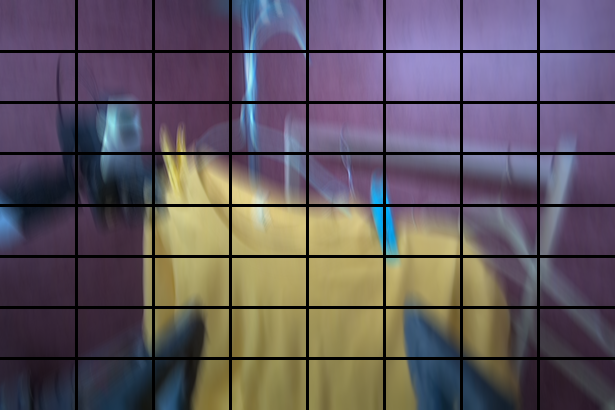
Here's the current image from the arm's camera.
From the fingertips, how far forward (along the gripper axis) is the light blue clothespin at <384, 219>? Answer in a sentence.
Projected onto the approach axis, the distance from the fingertips to the light blue clothespin at <384, 219> comes to 111 mm.

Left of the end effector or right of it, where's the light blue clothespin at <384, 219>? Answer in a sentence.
For alignment with the light blue clothespin at <384, 219>, the direction of travel is right.

